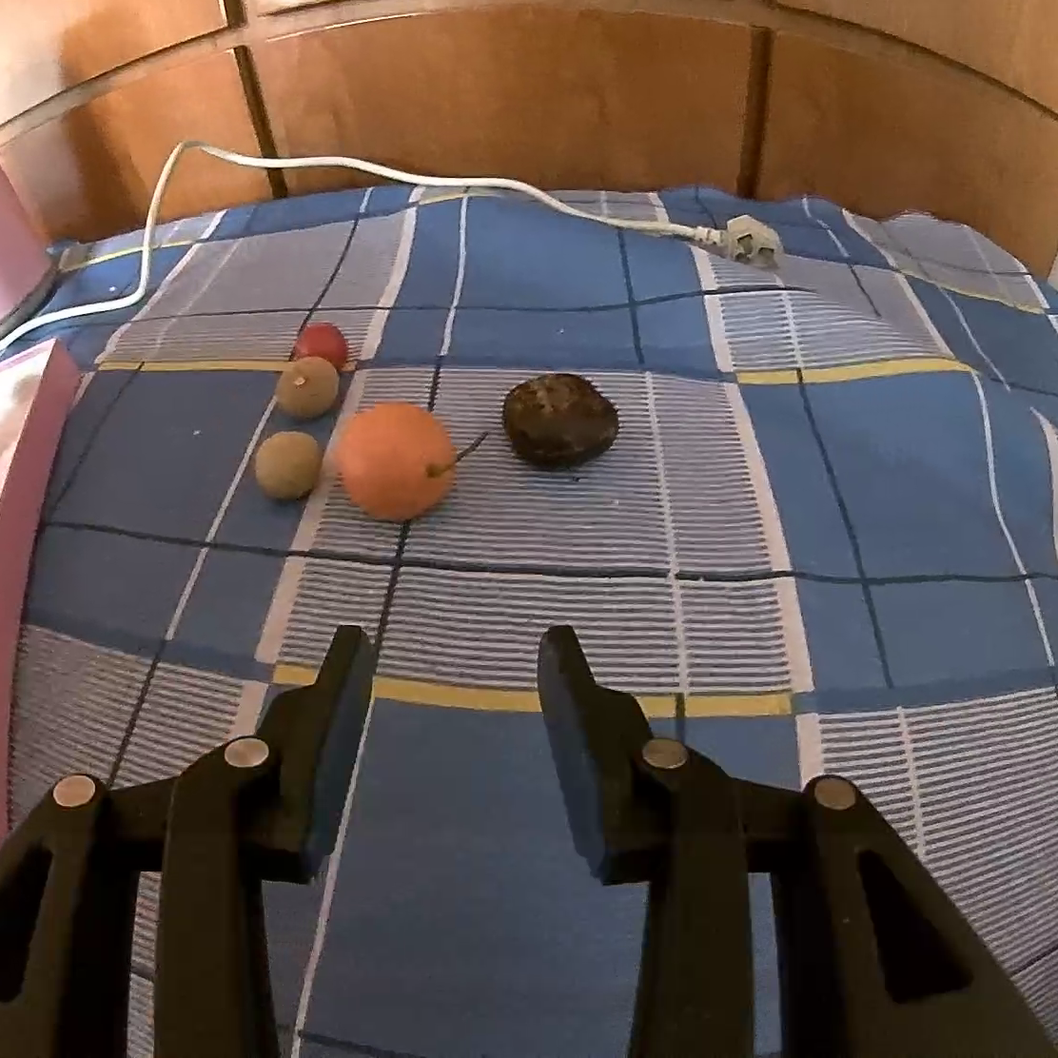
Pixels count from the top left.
From the image, the width of the dark wrinkled fruit located at (558, 420) is estimated at 4.2 cm.
Of the small red fruit located at (325, 342) and the blue checked cloth, the camera is farther from the small red fruit.
The camera sees the dark wrinkled fruit located at (558, 420) at a depth of 21.0 cm.
